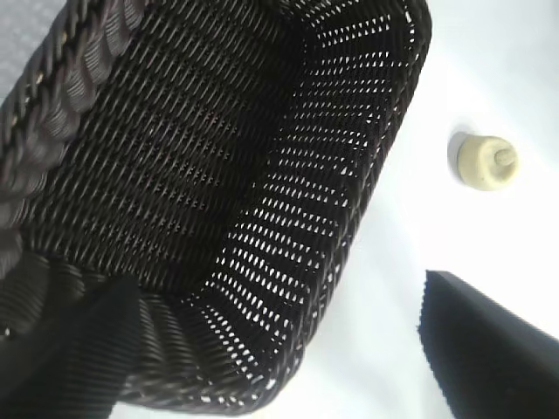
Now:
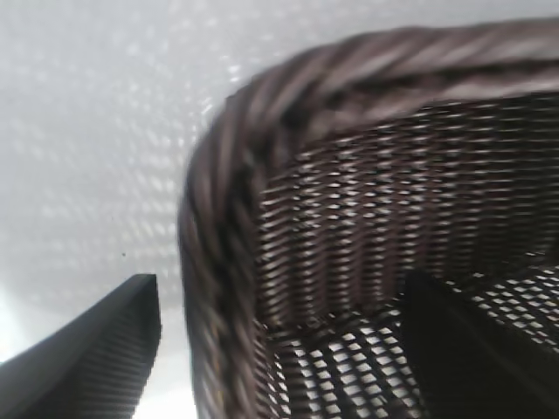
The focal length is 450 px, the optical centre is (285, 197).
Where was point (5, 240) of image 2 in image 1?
out of view
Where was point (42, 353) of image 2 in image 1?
on the gripper
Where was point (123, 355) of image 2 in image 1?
on the gripper
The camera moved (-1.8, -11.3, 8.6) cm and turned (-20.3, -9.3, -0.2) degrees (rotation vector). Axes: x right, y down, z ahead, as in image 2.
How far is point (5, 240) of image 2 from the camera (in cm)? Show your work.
Same point in image 1: out of view, so can't triangulate
Depth ~ 18.2 cm
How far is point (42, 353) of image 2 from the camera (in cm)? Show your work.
Same point in image 1: it moves with the camera, so can't triangulate
Depth ~ 7.9 cm
